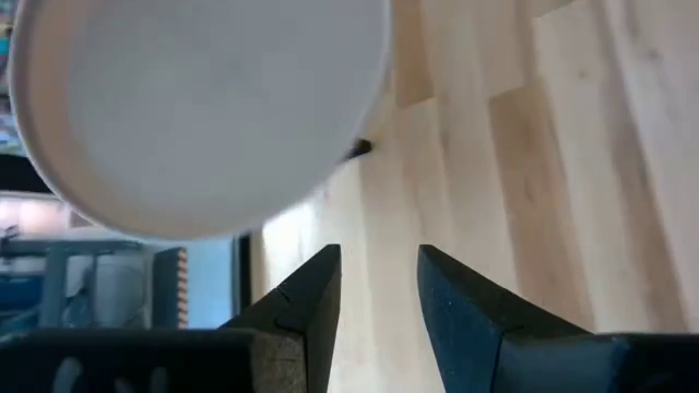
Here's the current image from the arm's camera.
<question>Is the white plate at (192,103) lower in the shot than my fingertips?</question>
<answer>no</answer>
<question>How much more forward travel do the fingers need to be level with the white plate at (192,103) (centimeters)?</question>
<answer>8.9</answer>
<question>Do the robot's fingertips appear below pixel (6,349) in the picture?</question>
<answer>no</answer>
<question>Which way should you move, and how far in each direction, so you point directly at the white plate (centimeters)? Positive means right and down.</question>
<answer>-9.2, -4.0</answer>
